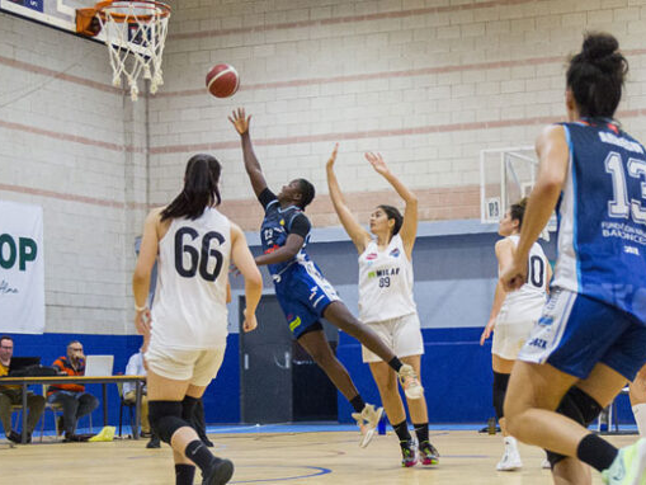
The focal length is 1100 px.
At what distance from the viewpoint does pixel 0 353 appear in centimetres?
1444

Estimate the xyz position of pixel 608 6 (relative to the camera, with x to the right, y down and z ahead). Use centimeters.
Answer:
(444, -366, 1702)

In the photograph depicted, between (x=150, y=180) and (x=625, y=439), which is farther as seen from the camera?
(x=150, y=180)

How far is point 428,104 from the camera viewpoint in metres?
18.1

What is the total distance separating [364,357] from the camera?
7.87 metres

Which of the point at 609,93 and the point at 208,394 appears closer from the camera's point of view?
the point at 609,93

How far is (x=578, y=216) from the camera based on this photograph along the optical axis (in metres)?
3.71

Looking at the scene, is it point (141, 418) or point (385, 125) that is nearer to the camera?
point (141, 418)

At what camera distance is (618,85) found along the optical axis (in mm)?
3892

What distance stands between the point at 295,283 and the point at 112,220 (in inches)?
467

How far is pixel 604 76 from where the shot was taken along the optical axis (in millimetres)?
3856

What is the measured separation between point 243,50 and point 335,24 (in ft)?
5.83

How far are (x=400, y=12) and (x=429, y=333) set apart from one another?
17.6 ft

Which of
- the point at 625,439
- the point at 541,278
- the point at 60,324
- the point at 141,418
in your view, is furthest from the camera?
the point at 60,324

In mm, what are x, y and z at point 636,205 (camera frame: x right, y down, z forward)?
(1085, -130, 3789)

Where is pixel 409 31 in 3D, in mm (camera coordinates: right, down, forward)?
(1433, -3510, 18279)

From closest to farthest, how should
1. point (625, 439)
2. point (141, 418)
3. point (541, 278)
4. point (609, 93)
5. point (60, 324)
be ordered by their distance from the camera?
point (609, 93) → point (541, 278) → point (625, 439) → point (141, 418) → point (60, 324)

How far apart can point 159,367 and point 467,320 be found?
41.0ft

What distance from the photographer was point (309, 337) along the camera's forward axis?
26.9 feet

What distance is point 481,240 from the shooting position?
56.9 ft

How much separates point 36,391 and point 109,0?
5.79 m

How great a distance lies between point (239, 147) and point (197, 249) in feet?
45.9

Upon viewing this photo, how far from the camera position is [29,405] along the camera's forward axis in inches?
577
